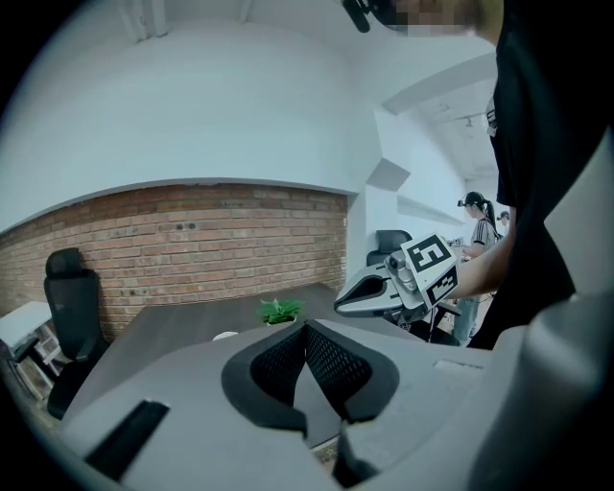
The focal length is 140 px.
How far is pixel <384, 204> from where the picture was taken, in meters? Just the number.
1.016
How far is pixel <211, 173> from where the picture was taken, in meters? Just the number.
0.559
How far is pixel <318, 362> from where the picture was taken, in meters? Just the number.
0.082
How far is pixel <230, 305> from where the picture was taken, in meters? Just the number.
0.705
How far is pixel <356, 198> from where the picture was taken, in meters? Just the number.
1.002
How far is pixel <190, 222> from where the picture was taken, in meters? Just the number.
0.643
